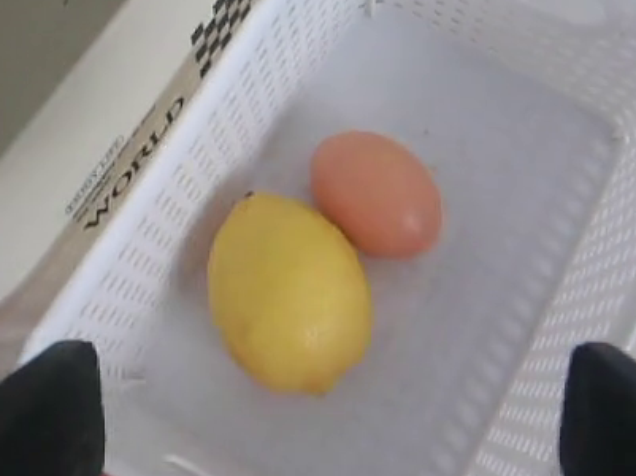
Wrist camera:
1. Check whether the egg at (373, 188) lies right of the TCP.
Yes.
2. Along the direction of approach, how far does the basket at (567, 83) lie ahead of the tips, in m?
0.209
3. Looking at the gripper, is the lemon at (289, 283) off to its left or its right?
left
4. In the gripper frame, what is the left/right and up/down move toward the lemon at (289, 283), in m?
left by 0.013; down by 0.048
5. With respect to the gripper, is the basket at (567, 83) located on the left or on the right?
right
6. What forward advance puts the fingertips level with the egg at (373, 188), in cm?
16.2
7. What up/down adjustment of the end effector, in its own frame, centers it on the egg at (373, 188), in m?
down by 0.028
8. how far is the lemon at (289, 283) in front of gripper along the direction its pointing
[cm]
12.7
